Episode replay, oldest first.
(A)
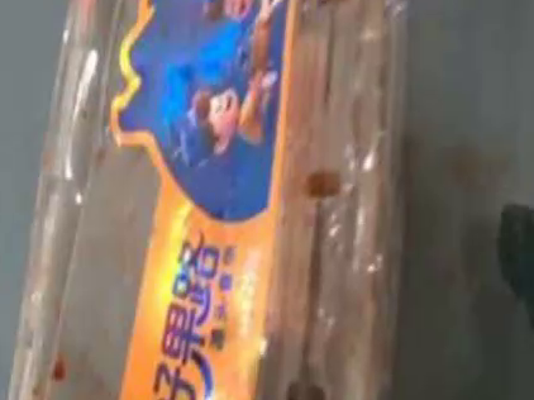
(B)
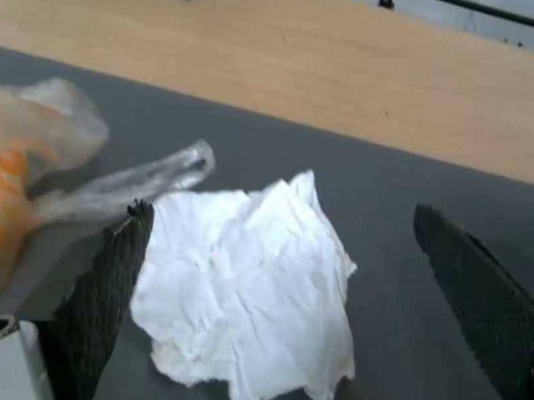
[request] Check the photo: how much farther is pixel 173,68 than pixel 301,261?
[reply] 11.6 centimeters
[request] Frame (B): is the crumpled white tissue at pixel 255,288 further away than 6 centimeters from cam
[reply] Yes
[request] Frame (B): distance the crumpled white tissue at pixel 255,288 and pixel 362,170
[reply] 11.8 centimeters
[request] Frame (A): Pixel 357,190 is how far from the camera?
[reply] 13.4 centimeters
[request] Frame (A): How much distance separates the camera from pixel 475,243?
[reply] 15.7 centimeters
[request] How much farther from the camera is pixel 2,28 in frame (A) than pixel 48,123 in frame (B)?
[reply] 9.6 centimeters
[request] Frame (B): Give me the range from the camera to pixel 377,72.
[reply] 29.5 centimeters
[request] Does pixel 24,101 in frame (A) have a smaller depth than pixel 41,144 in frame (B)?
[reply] No
